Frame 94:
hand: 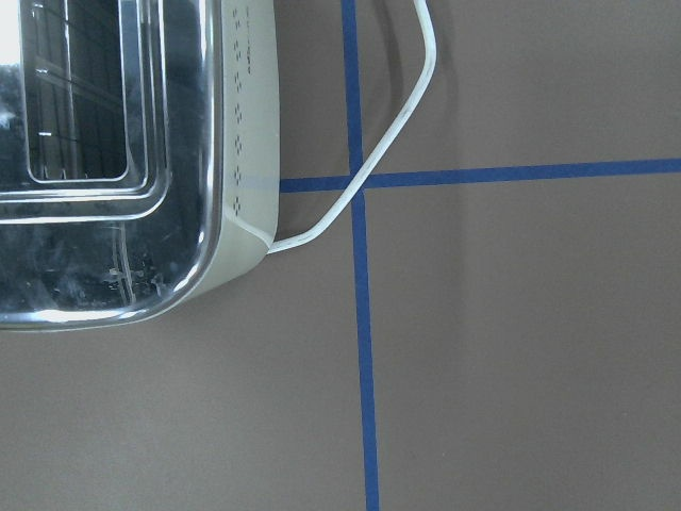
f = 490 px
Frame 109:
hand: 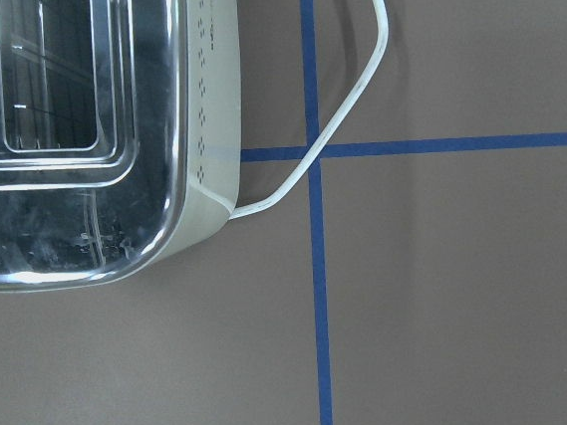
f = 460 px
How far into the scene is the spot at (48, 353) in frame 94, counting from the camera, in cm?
About 37.4 cm from the camera.
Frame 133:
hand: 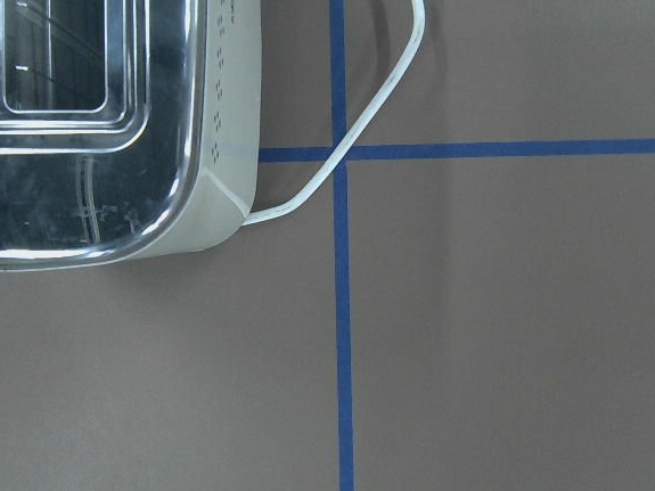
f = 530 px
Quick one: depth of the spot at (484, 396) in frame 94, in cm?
Its depth is about 36.8 cm.
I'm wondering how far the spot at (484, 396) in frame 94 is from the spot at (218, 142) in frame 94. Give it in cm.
It comes to 28.1 cm.
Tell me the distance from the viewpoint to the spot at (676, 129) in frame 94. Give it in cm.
Its depth is about 35.0 cm.
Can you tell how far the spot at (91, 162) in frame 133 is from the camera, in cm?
18.8 cm from the camera.
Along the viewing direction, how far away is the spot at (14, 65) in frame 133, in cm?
Maybe 19.8 cm.
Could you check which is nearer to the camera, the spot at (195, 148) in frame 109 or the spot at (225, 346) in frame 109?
Closer: the spot at (195, 148) in frame 109
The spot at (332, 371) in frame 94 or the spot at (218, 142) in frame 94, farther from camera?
The spot at (332, 371) in frame 94 is further.
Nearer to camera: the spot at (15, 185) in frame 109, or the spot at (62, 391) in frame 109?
The spot at (15, 185) in frame 109 is nearer the lens.
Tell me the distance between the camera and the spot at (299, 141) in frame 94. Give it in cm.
35.8 cm from the camera.
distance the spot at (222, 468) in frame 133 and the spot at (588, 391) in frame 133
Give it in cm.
They're about 26.5 cm apart.
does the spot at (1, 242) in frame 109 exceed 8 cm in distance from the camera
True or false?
true
